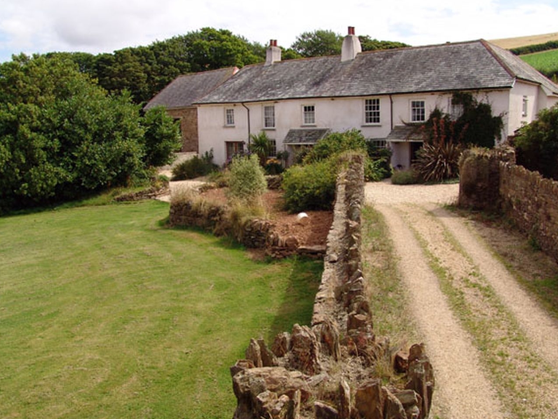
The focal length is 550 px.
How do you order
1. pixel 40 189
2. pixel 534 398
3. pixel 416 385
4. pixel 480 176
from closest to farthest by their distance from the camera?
pixel 416 385 < pixel 534 398 < pixel 480 176 < pixel 40 189

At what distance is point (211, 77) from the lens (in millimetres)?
44455

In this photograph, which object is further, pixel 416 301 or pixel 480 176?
pixel 480 176

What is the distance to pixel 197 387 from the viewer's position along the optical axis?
309 inches

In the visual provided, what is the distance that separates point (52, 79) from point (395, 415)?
31425mm

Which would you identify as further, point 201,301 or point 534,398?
point 201,301

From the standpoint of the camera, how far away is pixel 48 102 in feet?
97.6

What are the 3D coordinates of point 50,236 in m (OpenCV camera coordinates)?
(-8.68, 1.04, 20.78)

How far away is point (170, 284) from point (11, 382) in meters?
4.92

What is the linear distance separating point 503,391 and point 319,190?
37.6ft

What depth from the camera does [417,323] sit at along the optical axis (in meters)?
8.05

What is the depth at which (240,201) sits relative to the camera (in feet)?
58.1

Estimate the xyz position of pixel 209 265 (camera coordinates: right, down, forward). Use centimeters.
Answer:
(-186, 149, 1449)

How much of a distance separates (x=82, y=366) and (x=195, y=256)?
22.2ft

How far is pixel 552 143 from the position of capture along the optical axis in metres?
20.0

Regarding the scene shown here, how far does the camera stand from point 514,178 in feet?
46.6

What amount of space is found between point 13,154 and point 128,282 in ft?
55.6

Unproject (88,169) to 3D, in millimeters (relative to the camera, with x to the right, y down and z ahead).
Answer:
(-9795, -2028, 28135)

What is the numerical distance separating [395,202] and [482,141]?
931 cm

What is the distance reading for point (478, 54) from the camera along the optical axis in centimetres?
2787

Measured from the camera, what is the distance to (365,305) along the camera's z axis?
20.5 feet

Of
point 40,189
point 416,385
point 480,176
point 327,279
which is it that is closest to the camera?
point 416,385
